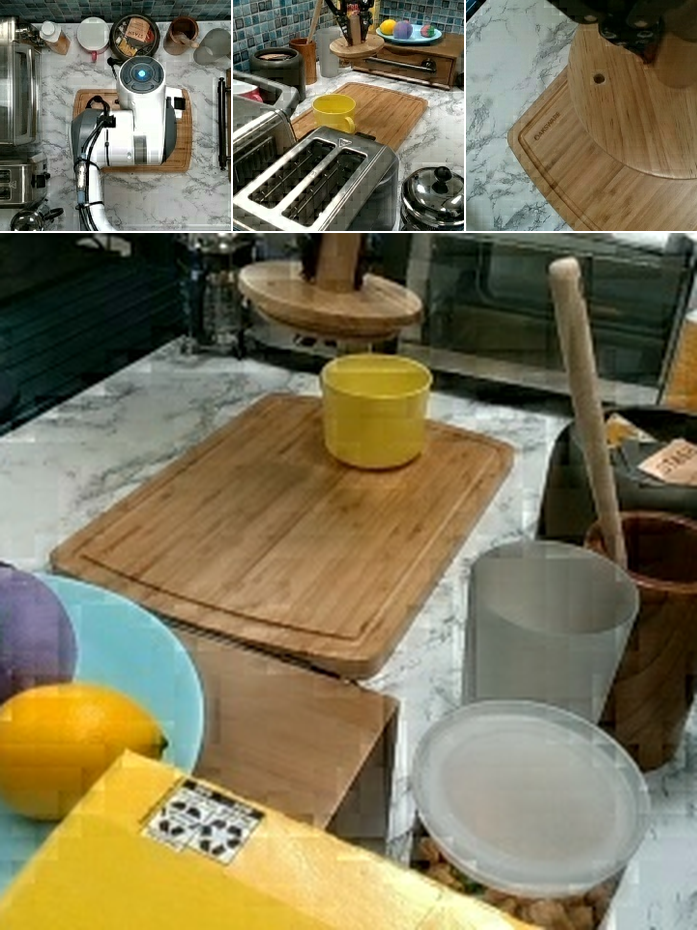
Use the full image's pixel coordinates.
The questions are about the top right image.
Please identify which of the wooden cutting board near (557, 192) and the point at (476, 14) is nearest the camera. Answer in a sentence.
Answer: Comparing the wooden cutting board near (557, 192) and the point at (476, 14), the smaller distance from the camera belongs to the wooden cutting board near (557, 192).
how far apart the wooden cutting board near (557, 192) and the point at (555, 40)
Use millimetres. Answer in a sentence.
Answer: The vector from the wooden cutting board near (557, 192) to the point at (555, 40) has a length of 226 millimetres.
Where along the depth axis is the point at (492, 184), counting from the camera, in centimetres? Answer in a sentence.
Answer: From the lens, the point at (492, 184) is about 46 centimetres away.
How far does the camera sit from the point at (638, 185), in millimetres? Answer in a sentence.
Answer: In this image, the depth of the point at (638, 185) is roughly 371 millimetres.
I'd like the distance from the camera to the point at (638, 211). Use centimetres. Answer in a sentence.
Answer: In this image, the depth of the point at (638, 211) is roughly 36 centimetres.
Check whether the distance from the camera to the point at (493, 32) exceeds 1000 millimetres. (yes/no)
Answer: No
